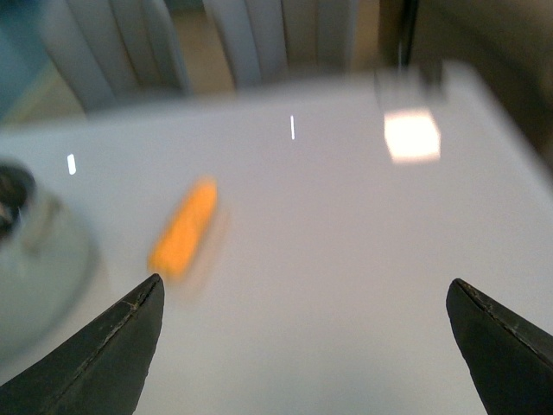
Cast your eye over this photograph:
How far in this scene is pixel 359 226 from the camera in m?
0.496

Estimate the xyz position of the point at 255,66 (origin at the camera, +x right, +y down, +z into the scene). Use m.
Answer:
(-0.077, -0.521, 1.228)

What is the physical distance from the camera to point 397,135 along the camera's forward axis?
0.622 metres

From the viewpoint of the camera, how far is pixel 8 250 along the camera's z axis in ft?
1.177

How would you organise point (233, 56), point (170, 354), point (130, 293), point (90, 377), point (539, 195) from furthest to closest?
point (233, 56) > point (539, 195) > point (170, 354) > point (130, 293) > point (90, 377)

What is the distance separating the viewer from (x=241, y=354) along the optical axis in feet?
1.297

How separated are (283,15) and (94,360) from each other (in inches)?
49.94

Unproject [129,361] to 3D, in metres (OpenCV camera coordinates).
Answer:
(-0.035, 0.035, 0.081)

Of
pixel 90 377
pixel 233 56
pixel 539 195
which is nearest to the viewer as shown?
pixel 90 377

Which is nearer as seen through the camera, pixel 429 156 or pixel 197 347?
pixel 197 347

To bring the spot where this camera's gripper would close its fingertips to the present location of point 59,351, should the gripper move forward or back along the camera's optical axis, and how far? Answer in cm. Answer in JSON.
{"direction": "back", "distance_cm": 3.1}

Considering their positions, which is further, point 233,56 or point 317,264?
point 233,56

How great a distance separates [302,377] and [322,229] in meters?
0.203

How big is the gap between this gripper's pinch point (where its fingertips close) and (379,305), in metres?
0.347

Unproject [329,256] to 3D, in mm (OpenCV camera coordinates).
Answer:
(72, 61, 468)

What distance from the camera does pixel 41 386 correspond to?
61 millimetres

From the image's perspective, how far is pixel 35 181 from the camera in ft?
1.338

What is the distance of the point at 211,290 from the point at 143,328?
37.6 cm

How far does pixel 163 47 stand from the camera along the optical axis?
1.176 metres

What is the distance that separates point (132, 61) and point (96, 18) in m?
0.169

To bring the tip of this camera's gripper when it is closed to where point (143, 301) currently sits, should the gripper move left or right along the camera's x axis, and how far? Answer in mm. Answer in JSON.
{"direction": "left", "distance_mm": 41}

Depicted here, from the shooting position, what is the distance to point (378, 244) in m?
0.473

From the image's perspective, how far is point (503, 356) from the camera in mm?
78

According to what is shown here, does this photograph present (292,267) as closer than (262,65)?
Yes

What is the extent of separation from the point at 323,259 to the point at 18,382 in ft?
1.375

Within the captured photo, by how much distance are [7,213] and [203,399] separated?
34.3cm

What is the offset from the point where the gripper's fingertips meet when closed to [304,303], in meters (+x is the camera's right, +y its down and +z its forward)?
(0.027, 0.091, 0.327)
